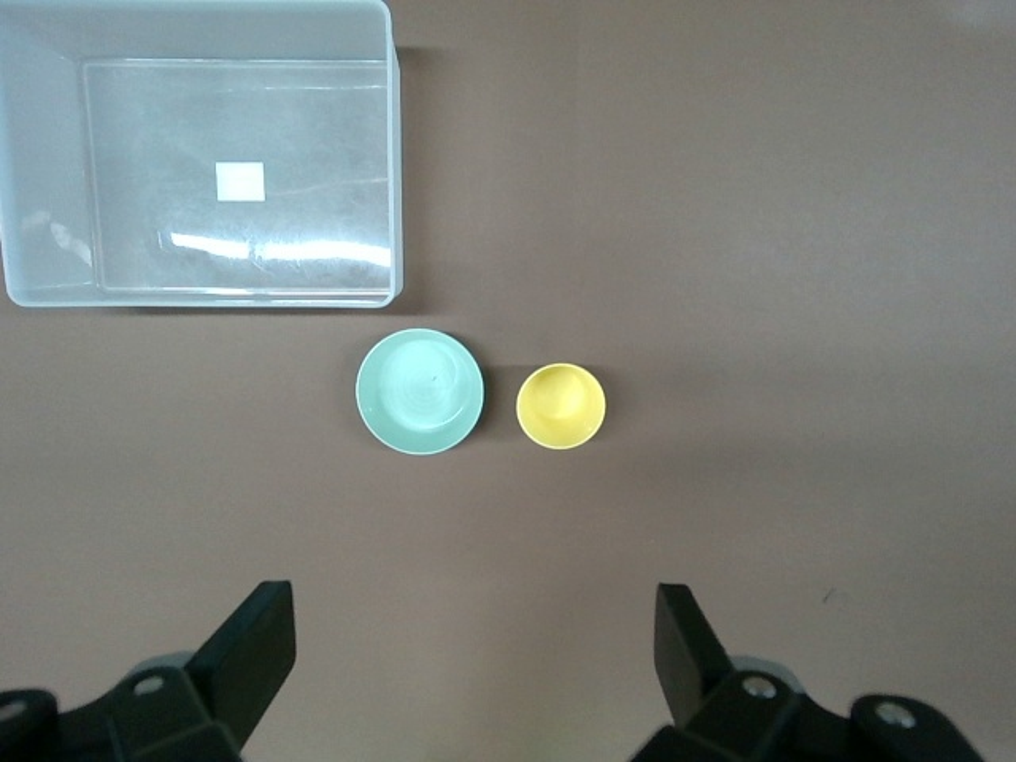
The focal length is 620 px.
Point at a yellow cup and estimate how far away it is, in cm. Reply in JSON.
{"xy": [562, 404], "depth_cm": 61.2}
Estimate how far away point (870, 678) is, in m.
0.669
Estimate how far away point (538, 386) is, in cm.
60.5
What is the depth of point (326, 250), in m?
0.598
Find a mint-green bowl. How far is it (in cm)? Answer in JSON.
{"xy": [418, 381], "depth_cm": 61.7}
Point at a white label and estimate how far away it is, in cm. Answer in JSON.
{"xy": [238, 178], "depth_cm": 58.6}
